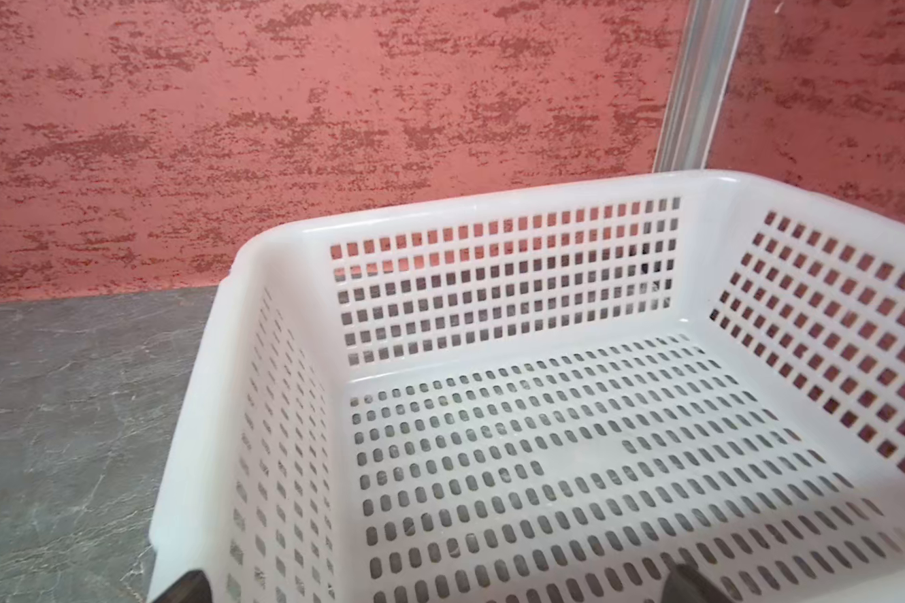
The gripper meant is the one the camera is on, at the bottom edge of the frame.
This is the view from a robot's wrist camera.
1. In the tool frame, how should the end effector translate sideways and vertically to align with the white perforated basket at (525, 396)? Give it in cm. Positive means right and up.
(6.6, -7.9)
